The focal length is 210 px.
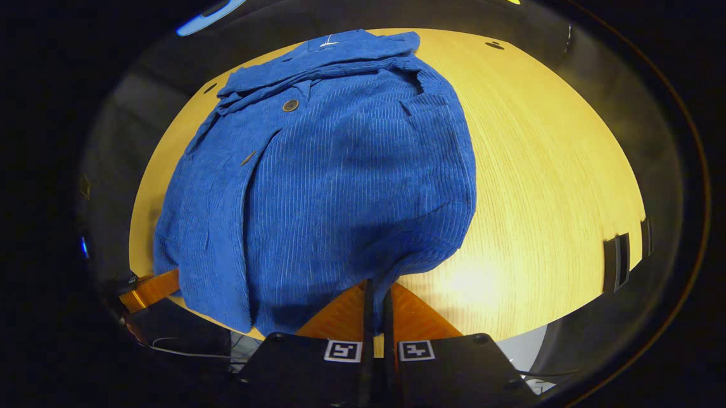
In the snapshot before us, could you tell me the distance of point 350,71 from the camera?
0.768ft

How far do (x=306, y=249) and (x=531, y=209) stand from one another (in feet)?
0.67

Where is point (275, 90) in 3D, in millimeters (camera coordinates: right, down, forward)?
(-134, -195, 244)

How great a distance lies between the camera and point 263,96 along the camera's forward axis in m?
0.25

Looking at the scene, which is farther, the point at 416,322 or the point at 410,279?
the point at 410,279

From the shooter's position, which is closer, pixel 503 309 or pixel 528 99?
pixel 503 309

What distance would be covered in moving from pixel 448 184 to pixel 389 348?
0.13 metres

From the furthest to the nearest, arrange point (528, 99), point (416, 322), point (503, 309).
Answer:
point (528, 99)
point (503, 309)
point (416, 322)

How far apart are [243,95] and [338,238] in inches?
12.27

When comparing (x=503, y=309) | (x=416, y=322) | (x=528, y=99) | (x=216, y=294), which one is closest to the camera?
(x=416, y=322)

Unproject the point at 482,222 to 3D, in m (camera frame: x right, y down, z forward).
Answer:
(0.098, 0.017, 0.146)

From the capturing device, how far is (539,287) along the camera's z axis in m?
0.11

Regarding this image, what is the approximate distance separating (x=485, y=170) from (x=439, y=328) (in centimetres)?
15.6

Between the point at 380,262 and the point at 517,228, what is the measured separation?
123mm

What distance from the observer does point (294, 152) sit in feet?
0.55

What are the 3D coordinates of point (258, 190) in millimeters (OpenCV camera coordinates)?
(-86, -13, 151)

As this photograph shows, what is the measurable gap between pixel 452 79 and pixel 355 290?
12.67 inches

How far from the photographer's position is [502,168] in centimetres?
16.1

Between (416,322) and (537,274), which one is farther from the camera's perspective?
(537,274)

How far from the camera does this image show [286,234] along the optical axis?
15.5 cm

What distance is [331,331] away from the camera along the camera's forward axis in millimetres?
80

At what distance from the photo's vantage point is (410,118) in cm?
17.9

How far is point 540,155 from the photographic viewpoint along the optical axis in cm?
15.9
